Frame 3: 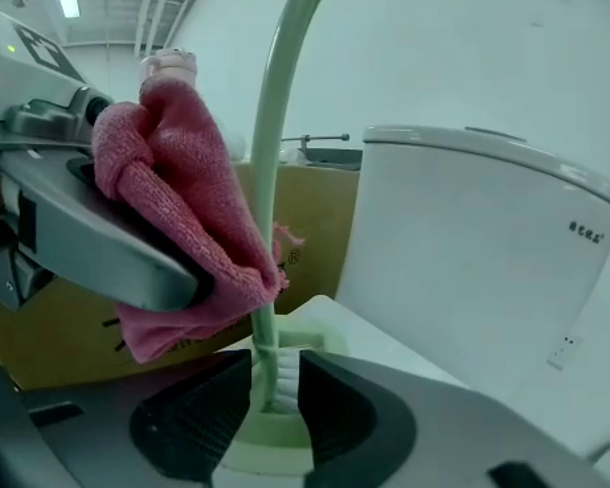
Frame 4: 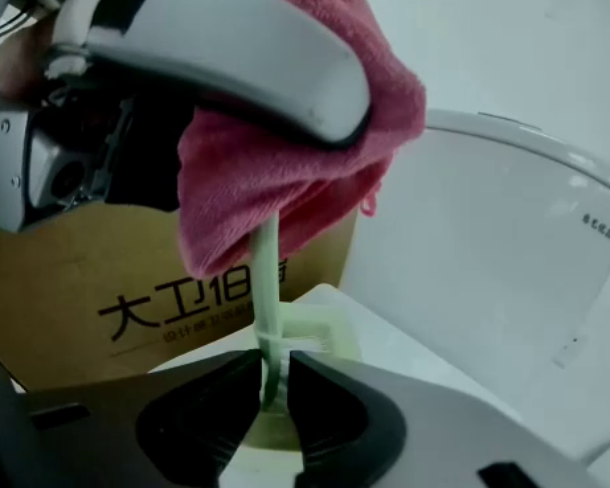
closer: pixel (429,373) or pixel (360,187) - Pixel (360,187)
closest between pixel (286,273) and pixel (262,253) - Pixel (262,253)
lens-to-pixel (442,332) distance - 25.0 centimeters
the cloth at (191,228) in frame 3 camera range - 7.4 centimeters
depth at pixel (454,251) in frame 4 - 23.5 centimeters
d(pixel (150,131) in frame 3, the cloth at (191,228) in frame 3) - 5.6 centimeters
